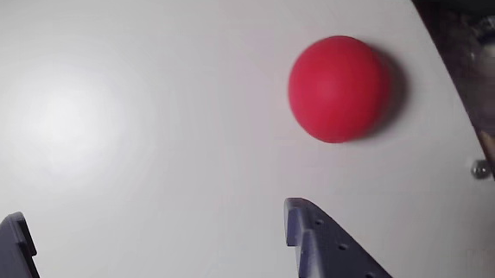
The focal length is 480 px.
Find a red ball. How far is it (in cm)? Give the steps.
Pixel: (339, 89)
Edges: (341, 36), (341, 142)
Size in pixels = 142 - 36 = 106 px
Physical size: about 5.8 cm
Distance = focal length * physical size / size in pixels = 480 * 5.8 / 106 = 26.3 cm
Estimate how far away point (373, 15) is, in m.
0.293
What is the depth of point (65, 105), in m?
0.301
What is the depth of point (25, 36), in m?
0.307
